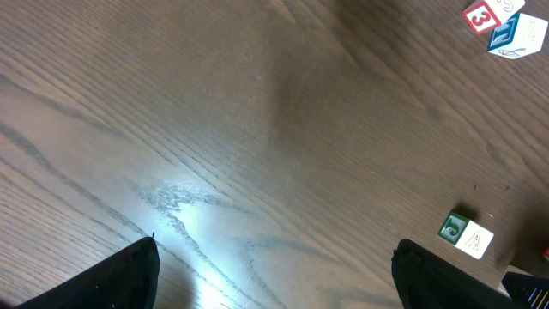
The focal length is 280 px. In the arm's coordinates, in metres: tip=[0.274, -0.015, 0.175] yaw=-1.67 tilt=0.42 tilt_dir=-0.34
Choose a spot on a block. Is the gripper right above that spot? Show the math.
Block: at (469, 237)
Spot straight below the gripper: (256, 178)
Offset right in the picture ≈ 0.206 m
Offset up in the picture ≈ -0.054 m
Picture right, in the arm's axes = (cos(yaw), sin(yaw)) = (cos(-1.67), sin(-1.67)) = (-0.099, -0.995)
Picture up, in the arm's axes = (-sin(yaw), cos(yaw)) = (0.995, -0.099)
Move = offset right × picture right + offset up × picture up = 0.206 × (-0.099, -0.995) + (-0.054) × (0.995, -0.099) = (-0.074, -0.200) m
Target = tip + move = (0.274, -0.015) + (-0.074, -0.200) = (0.200, -0.215) m
Distance to move = √((-0.074)² + (-0.200)²) = 0.213 m
Lined up (within 0.02 m)? 0.213 ≥ 0.02, so no
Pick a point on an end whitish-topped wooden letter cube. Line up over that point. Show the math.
End whitish-topped wooden letter cube: at (486, 13)
Spot straight below the gripper: (256, 178)
Offset right in the picture ≈ 0.217 m
Offset up in the picture ≈ 0.161 m
Picture right, in the arm's axes = (cos(yaw), sin(yaw)) = (cos(-1.67), sin(-1.67)) = (-0.099, -0.995)
Picture up, in the arm's axes = (-sin(yaw), cos(yaw)) = (0.995, -0.099)
Move = offset right × picture right + offset up × picture up = 0.217 × (-0.099, -0.995) + 0.161 × (0.995, -0.099) = (0.139, -0.232) m
Target = tip + move = (0.274, -0.015) + (0.139, -0.232) = (0.413, -0.247) m
Distance to move = √(0.139² + (-0.232)²) = 0.270 m
Lined up before moving (within 0.02 m)? 0.270 ≥ 0.02, so no
